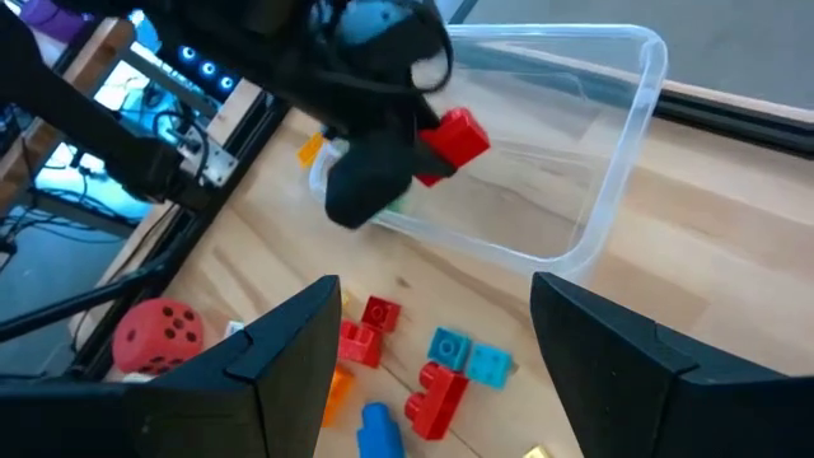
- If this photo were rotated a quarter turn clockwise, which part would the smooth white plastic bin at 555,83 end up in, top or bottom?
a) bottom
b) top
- a
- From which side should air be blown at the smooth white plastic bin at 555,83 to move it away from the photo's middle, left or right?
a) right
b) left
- b
